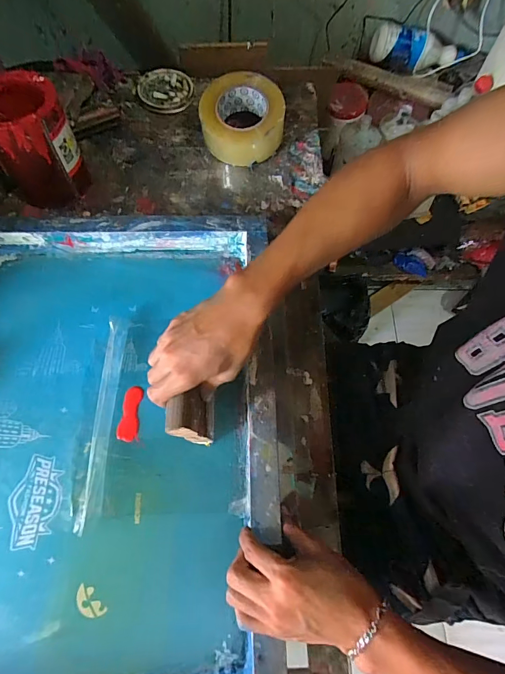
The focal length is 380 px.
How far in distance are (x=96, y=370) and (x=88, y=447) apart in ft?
0.307

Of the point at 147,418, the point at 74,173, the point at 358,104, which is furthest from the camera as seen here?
the point at 358,104

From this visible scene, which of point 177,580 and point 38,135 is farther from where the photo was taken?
point 38,135

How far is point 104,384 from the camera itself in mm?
462

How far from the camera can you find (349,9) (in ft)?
2.796

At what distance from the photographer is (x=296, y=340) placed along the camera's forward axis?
1.679 feet

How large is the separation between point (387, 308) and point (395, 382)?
797 millimetres

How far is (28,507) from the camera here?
414mm

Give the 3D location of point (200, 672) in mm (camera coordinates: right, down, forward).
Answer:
(-49, 319, 359)

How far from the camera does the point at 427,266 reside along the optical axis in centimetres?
110.5

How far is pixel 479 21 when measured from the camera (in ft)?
2.740

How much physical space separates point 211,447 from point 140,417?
9.3 cm

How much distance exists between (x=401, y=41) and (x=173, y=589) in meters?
1.121

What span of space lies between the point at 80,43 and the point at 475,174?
107.6cm

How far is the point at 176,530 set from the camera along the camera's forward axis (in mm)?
411

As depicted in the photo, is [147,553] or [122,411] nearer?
[147,553]

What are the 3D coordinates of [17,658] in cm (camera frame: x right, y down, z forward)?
(-22.4, 30.6, 36.0)

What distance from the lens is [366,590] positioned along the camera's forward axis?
319mm

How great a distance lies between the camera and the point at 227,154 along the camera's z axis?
0.606 m

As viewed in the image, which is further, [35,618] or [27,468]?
[27,468]

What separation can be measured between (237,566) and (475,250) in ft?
3.492

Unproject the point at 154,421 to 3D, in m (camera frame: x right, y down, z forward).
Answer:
(-0.118, 0.101, 0.455)

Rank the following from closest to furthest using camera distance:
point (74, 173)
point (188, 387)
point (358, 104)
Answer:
1. point (188, 387)
2. point (74, 173)
3. point (358, 104)
